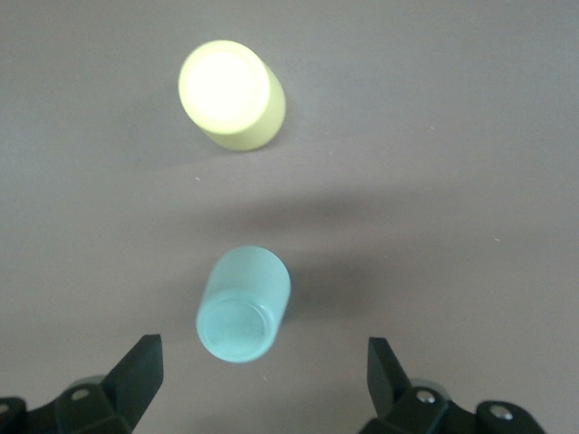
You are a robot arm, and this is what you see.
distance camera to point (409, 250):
12.6 in
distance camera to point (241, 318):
9.4 in
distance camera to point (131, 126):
11.8 in
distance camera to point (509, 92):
11.5 in
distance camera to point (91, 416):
3.8 in
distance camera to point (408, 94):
11.6 in
